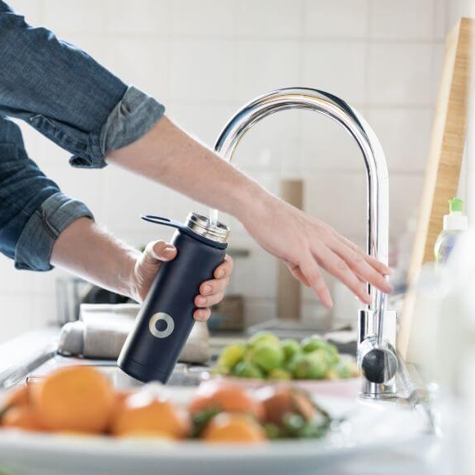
Which object lies further away from the lens, the orange fruit seen at <74, 400> or the navy water bottle seen at <174, 298>? Tell me briefly.

The navy water bottle, by depth.

How far is the dish soap bottle seen at <450, 231> from me, looking through this camera in meters? Tell me briefly.

Looks like 2.12 m.

How wide is the navy water bottle seen at <174, 298>, so I know how far to open the claw in meters? Tell me briefly.

Best guess: 0.06 m.

